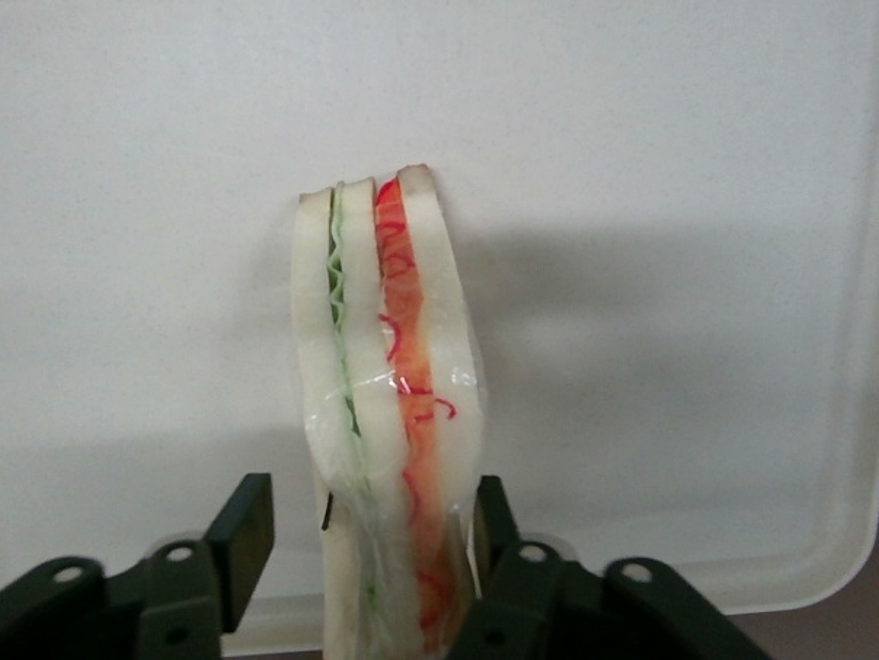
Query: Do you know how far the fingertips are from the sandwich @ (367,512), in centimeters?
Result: 2.7 centimeters
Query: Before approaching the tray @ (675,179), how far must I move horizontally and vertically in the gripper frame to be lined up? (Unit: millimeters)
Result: 102 millimeters right / 94 millimeters up
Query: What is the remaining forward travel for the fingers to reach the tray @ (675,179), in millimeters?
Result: 47 millimeters
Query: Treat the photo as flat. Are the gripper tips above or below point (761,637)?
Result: above
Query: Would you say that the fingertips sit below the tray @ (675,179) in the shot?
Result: yes
